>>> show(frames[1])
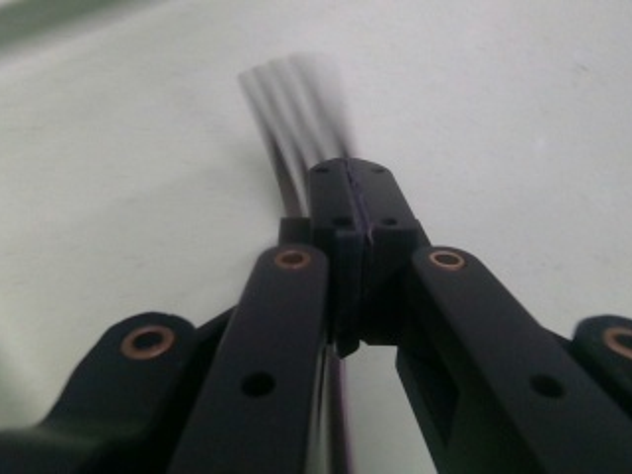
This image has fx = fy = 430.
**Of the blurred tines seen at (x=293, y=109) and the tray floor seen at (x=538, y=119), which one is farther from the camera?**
The tray floor.

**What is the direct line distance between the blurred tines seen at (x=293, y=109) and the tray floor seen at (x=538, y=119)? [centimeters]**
8.7 centimeters.

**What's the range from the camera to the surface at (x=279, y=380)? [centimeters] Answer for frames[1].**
5.4 centimeters.

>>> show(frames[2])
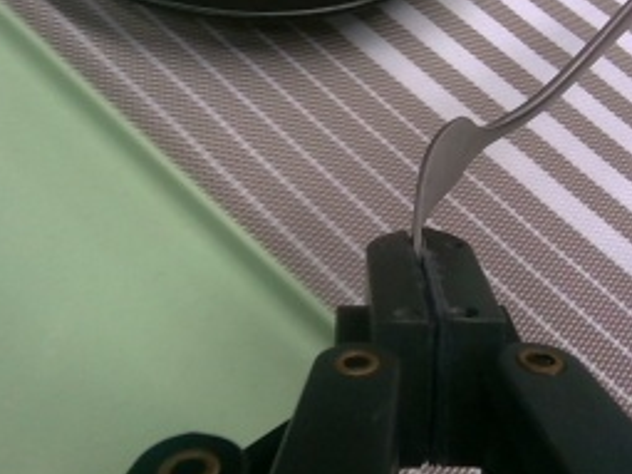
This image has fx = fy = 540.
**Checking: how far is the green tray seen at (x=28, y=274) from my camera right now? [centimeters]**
16.7 centimeters.

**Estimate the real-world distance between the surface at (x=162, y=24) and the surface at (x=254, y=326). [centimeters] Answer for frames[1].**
10.1 centimeters.

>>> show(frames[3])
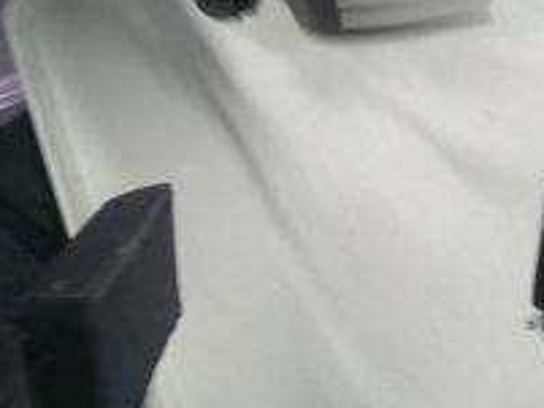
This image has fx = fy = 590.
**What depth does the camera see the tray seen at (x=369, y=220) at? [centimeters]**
23.0 centimeters.

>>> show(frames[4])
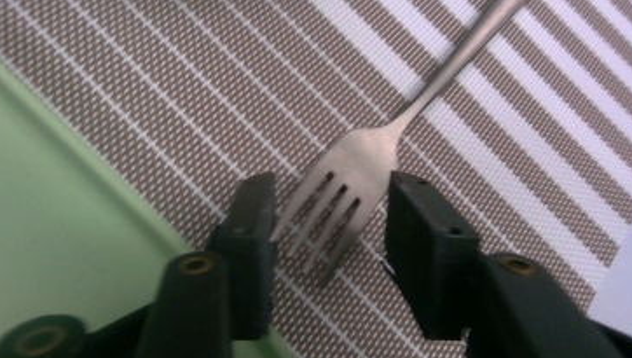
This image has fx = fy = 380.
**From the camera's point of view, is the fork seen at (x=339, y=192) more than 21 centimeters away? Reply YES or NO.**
NO.

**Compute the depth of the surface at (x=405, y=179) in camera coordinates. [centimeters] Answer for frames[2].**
18.9 centimeters.

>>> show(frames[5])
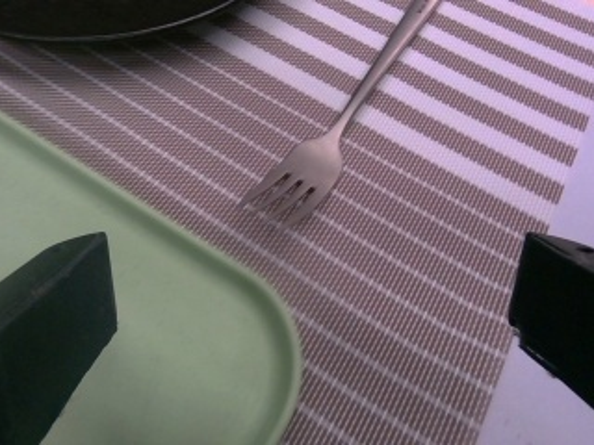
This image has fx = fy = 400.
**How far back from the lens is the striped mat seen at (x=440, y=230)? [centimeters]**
16.3 centimeters.

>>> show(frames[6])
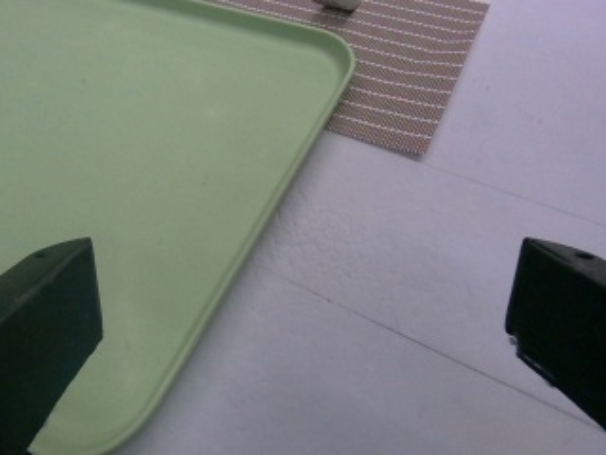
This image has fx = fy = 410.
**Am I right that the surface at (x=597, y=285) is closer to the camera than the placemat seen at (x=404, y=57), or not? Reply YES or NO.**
YES.

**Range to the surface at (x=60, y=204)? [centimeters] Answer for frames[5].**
14.6 centimeters.

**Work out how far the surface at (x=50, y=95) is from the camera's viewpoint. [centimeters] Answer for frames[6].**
25.8 centimeters.

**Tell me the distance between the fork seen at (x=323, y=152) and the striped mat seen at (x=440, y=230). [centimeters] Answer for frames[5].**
5.6 centimeters.

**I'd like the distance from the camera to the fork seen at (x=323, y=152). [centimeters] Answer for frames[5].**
16.9 centimeters.

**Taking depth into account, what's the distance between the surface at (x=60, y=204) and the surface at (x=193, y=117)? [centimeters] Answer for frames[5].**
6.4 centimeters.

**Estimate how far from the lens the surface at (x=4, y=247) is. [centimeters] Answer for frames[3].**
28.6 centimeters.

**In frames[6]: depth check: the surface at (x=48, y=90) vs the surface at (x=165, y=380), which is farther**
The surface at (x=48, y=90).

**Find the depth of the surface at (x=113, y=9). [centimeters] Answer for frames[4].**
11.1 centimeters.

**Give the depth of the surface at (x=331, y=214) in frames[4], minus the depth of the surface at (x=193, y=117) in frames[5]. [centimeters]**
-5.4 centimeters.

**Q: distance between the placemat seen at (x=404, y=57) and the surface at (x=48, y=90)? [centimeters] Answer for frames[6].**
23.6 centimeters.

